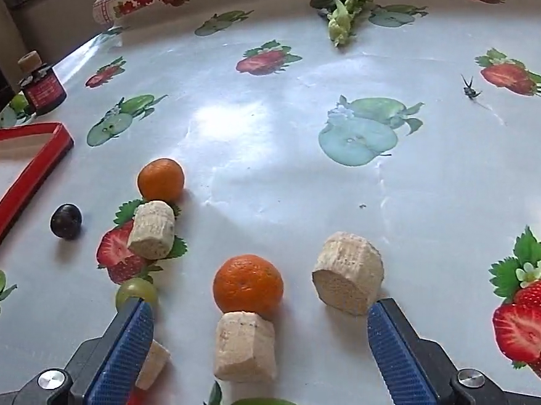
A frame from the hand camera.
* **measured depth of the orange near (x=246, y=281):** 18 cm
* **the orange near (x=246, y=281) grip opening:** 4 cm
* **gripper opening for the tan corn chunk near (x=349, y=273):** 3 cm
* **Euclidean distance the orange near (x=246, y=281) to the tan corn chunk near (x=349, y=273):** 5 cm
